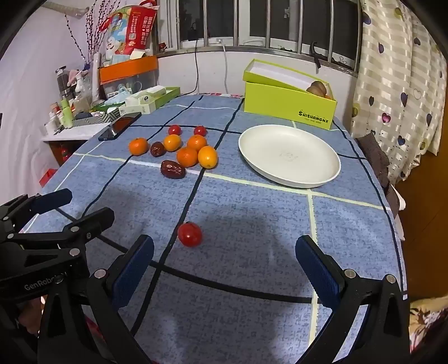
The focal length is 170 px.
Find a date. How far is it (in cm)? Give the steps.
Position in the image: (171, 170)
Endpoints: (171, 178), (175, 161)
Size in the image = √((175 - 171)² + (178 - 161)²) = 17 px
Physical size ≈ 2.6 cm
Distance = focal length · physical size / size in the image = 170 · 2.6 / 17 = 26.0 cm
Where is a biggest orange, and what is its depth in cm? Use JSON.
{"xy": [196, 142], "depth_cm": 29.8}
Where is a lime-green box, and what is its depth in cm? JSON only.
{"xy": [276, 92], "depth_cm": 40.7}
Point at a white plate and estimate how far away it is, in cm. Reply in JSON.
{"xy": [291, 157], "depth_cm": 29.7}
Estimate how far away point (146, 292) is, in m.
0.141
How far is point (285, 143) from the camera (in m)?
0.329
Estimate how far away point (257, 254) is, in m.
0.175
